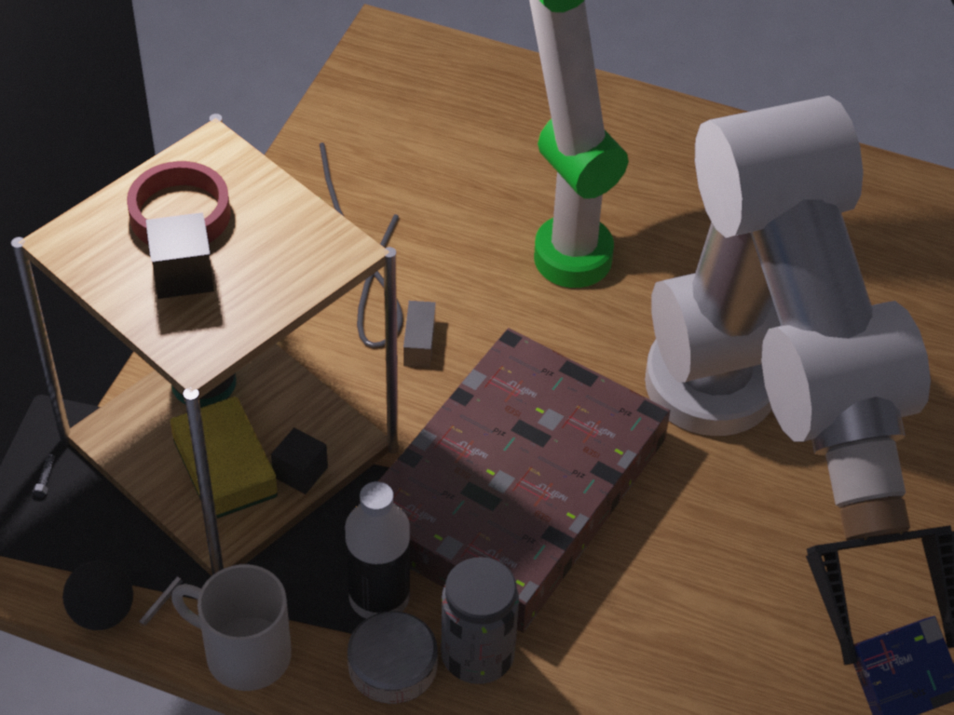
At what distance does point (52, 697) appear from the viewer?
2610 mm

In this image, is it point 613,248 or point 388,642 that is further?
point 613,248

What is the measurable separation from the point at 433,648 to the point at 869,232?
764 mm

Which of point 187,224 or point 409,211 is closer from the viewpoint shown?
point 187,224

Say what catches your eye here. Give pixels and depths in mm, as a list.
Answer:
- bolt [44,478]: 1919 mm
- ball [98,595]: 1774 mm

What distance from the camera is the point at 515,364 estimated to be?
1.97m

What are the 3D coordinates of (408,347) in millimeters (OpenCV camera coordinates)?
(-73, -10, 2011)

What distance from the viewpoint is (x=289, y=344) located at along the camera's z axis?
205.2cm

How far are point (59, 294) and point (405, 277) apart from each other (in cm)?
73.7

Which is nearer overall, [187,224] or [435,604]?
[187,224]

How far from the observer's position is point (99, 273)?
1703mm

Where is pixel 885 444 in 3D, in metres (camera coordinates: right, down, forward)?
(0.367, 0.078, 1.693)

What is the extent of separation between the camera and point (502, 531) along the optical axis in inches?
72.42

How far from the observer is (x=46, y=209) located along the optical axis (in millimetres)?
2533

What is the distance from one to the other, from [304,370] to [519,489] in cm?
29.0

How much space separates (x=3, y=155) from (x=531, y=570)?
97.6 centimetres

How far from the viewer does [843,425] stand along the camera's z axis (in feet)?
5.54

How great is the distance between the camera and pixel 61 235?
5.680ft
